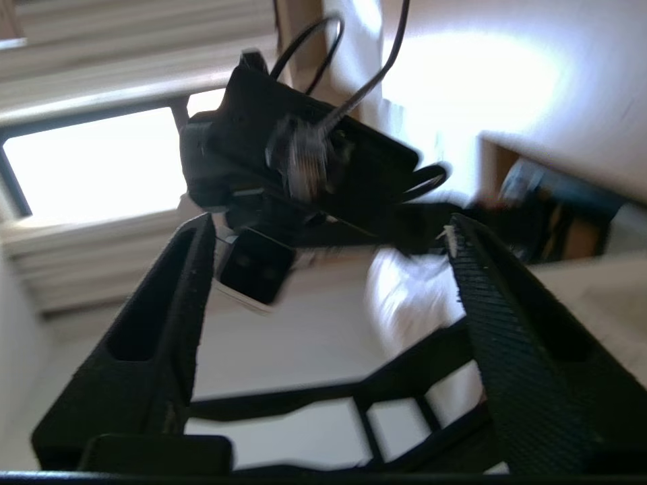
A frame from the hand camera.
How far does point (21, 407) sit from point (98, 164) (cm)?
I get 139.1 cm.

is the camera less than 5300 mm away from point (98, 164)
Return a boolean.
true

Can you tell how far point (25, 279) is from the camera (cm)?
About 247.5 cm from the camera.

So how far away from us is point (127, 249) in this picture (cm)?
I'd estimate 253.8 cm.

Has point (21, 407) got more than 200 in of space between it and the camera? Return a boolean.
false

